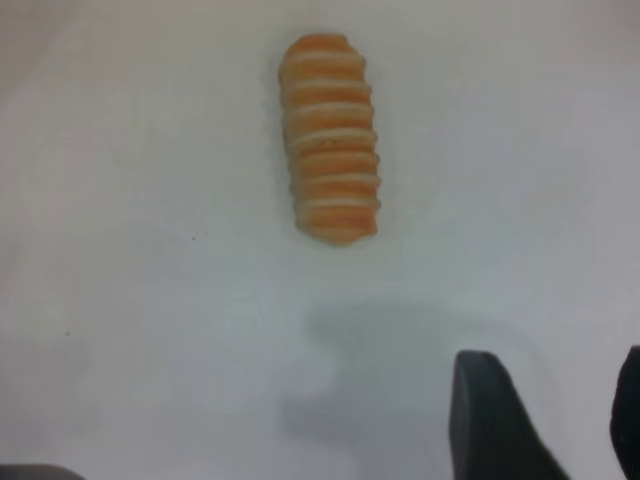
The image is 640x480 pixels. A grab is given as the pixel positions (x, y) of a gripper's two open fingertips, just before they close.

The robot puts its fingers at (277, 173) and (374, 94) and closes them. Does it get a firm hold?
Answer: Yes

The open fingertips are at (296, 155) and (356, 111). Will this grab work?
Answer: No

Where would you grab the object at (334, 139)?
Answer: [[269, 147], [387, 138]]

